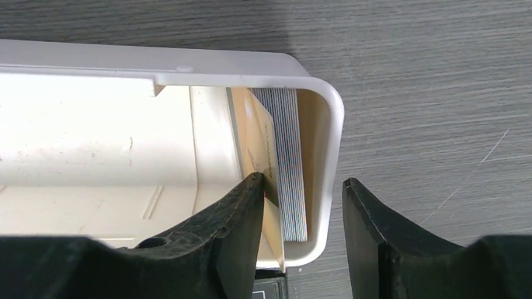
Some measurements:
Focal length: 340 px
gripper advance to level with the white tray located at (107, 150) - 0.03 meters.
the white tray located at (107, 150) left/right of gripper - Left.
